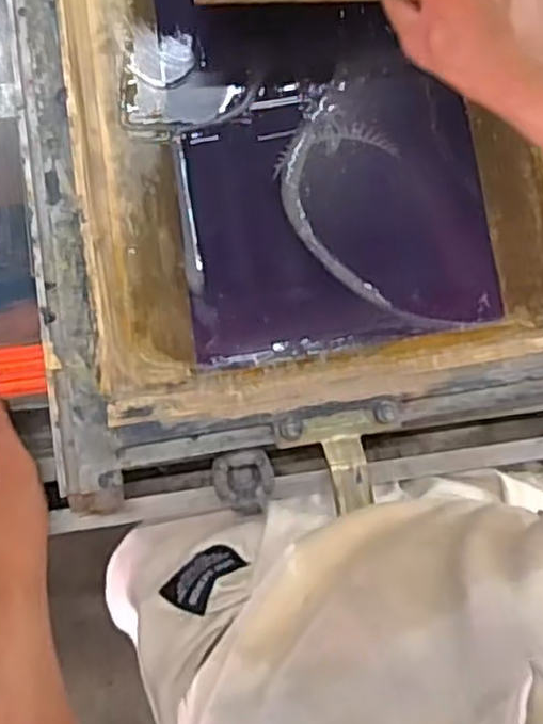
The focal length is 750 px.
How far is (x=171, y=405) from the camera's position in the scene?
51.0 cm

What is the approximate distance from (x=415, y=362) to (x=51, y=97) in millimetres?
301

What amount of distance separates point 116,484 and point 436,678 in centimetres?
26.7

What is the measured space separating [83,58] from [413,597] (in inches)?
15.18

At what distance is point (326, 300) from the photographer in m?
0.533

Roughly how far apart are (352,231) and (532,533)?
0.784 feet

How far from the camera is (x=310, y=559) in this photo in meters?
0.429

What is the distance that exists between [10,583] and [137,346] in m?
0.157

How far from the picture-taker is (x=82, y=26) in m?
0.486

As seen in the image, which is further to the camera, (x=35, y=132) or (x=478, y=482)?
(x=478, y=482)

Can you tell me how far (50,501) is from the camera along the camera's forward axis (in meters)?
0.524

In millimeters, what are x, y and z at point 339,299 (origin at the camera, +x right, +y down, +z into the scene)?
(48, -48, 534)

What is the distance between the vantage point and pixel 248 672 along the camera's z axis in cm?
36.8

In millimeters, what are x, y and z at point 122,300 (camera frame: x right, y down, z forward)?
(-103, -46, 519)

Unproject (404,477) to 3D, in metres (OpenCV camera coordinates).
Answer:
(0.093, 0.073, 0.562)

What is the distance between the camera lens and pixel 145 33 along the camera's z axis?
49.3cm

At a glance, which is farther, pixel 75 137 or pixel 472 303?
pixel 472 303

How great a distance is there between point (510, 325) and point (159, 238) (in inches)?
10.19

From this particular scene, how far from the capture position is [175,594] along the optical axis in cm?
49.7

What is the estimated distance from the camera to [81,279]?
19.25 inches
